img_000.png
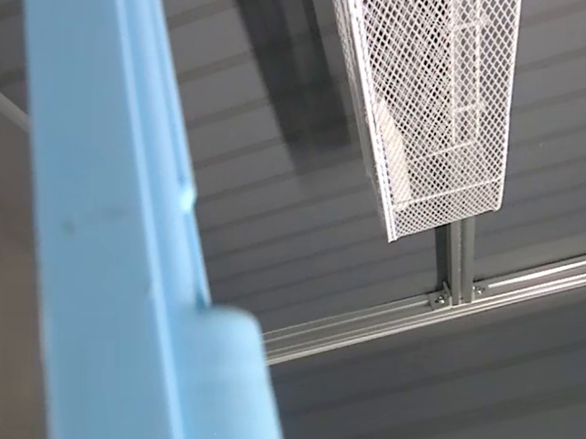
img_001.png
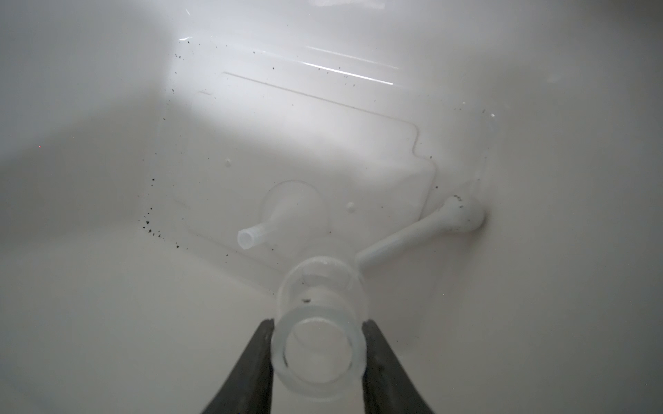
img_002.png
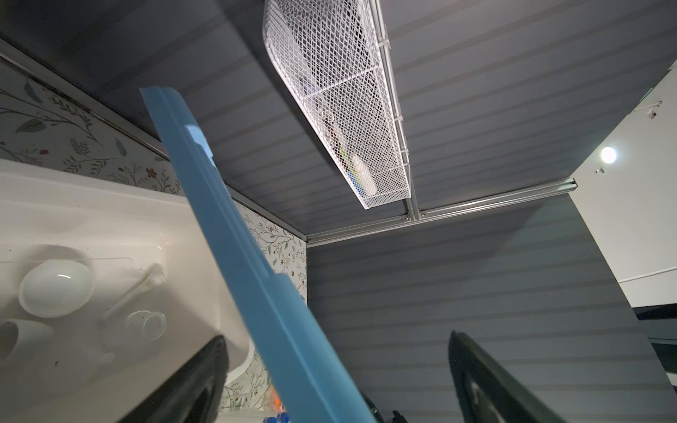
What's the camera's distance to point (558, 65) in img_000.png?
61.5 centimetres, roughly.
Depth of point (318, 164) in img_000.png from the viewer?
Looks like 67.9 centimetres.
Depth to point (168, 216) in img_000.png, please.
Approximately 6.4 centimetres.
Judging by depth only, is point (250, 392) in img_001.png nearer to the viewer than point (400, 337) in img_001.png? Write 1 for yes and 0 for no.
1
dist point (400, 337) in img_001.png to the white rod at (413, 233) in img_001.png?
Looks like 7.9 centimetres.
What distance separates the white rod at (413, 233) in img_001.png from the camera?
Close to 17.3 centimetres.
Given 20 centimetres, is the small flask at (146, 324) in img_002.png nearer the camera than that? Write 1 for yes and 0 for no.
0
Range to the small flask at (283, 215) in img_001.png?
19.7 centimetres, roughly.
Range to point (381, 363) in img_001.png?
That's 6.9 centimetres.
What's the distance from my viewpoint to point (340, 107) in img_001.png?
Roughly 17.7 centimetres.
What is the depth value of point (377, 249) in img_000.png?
It's 83.8 centimetres away.
